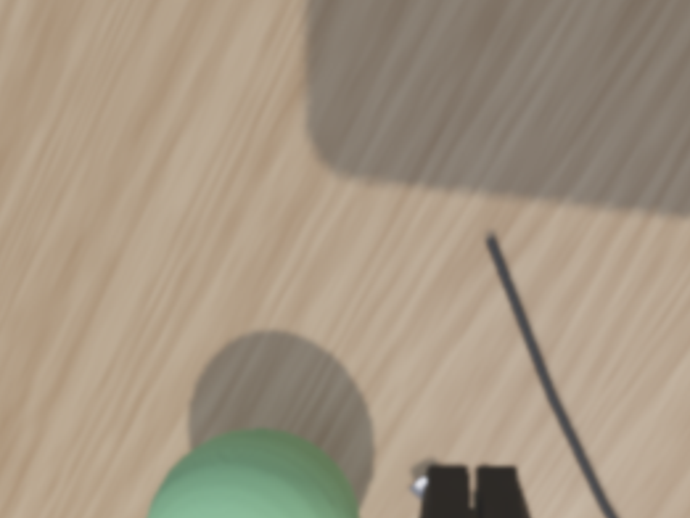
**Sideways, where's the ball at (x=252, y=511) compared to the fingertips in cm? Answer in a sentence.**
I need to move sideways to line up with the ball at (x=252, y=511), and the move is 6.2 cm left.

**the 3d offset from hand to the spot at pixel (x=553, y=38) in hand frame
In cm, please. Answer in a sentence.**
The arm brings its fingertips to the spot at pixel (x=553, y=38) by translating the gripper 3.3 cm right, 7.8 cm up and 14.9 cm forward.

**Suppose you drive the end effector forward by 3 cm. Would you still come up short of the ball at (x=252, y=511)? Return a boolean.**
True

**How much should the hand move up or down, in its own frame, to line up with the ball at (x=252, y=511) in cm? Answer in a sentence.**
In the gripper frame, the vertical correction needed to align with the ball at (x=252, y=511) is 4.5 cm down.

